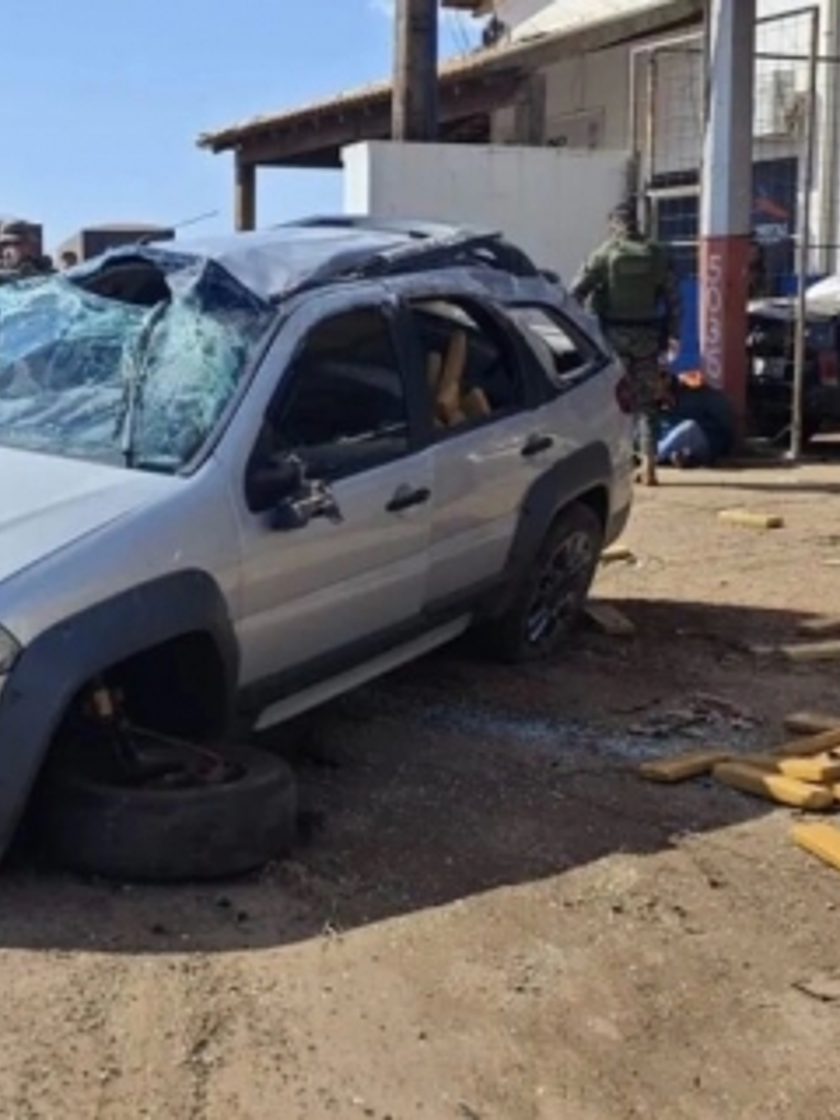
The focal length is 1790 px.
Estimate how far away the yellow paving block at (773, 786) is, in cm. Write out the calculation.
Edges: (712, 769), (832, 804)
True size ≈ 37.9 cm
Size in pixels = √((832 − 712)² + (804 − 769)²) = 125 px
Depth = focal length × true size / size in pixels = 1790 × 37.9 / 125 = 542.7 cm
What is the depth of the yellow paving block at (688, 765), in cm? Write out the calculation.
Edges: (638, 776), (729, 759)
True size ≈ 29.2 cm
Size in pixels = √((729 − 638)² + (776 − 759)²) = 93 px
Depth = focal length × true size / size in pixels = 1790 × 29.2 / 93 = 562.0 cm
